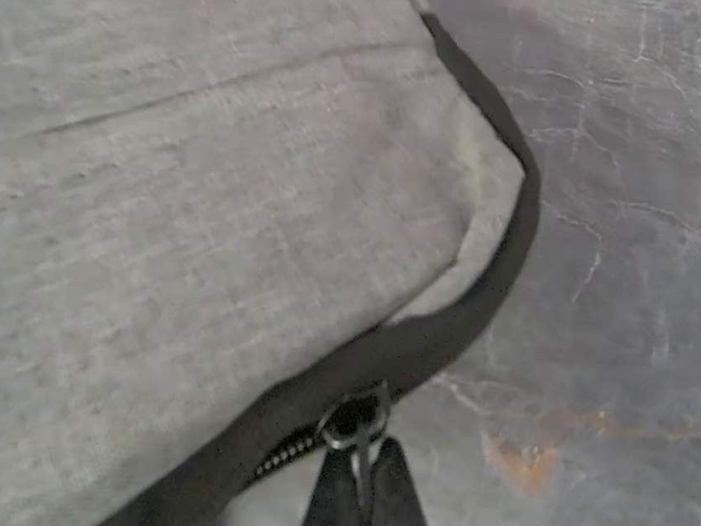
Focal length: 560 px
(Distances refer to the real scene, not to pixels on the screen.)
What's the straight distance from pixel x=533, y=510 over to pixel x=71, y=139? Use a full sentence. The estimated distance from pixel x=71, y=139 to pixel x=533, y=510 is 14.2 centimetres.
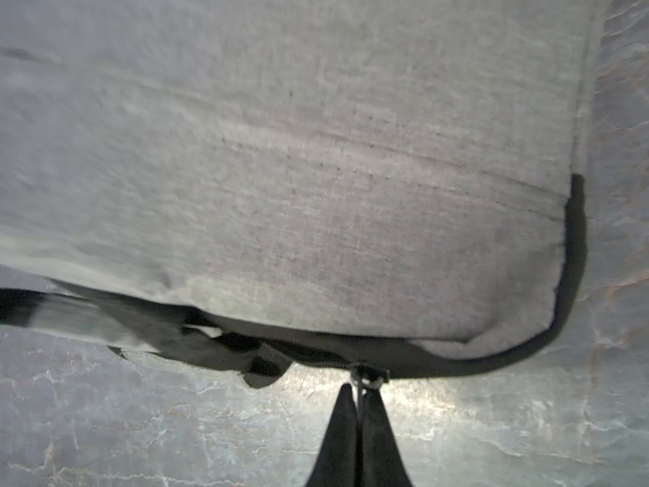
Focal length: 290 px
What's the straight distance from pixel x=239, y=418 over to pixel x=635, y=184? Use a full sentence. The estimated distance from pixel x=635, y=184 to pixel x=239, y=418 is 24.0 centimetres.
